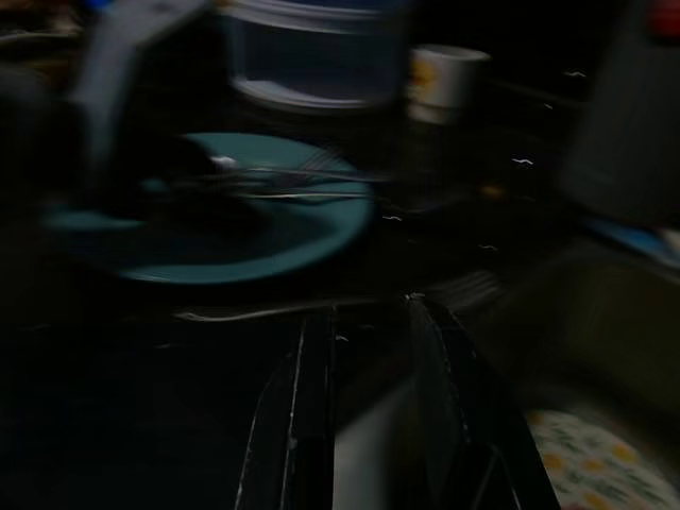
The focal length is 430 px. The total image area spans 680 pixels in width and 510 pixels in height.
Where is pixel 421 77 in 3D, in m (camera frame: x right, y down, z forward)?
(0.099, -0.205, 0.512)

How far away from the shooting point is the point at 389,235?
1.040 feet

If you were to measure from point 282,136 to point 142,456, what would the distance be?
367mm

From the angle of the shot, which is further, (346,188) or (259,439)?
(346,188)

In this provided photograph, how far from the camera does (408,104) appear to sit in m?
0.562

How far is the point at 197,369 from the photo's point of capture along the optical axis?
8.17 inches

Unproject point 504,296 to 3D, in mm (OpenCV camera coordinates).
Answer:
(120, 37, 309)

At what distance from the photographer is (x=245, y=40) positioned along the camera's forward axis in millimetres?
528

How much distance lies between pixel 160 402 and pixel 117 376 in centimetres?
2.7

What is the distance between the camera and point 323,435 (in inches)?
2.62

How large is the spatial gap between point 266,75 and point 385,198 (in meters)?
0.290

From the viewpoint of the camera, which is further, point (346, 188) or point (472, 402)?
point (346, 188)

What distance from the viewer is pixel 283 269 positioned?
0.250m

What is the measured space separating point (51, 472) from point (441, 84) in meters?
0.498

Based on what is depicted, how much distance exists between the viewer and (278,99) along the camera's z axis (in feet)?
1.746

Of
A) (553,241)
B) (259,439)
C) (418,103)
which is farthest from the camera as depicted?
(418,103)

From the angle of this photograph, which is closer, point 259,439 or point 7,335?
point 259,439

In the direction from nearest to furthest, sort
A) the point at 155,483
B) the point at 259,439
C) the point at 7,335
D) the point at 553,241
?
the point at 259,439, the point at 155,483, the point at 7,335, the point at 553,241

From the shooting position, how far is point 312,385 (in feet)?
0.244

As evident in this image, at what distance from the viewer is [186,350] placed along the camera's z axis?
0.216 meters

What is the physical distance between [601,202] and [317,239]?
0.253 metres

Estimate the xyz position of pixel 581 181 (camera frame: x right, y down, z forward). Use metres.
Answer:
(0.213, -0.058, 0.372)

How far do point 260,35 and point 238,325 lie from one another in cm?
41.2
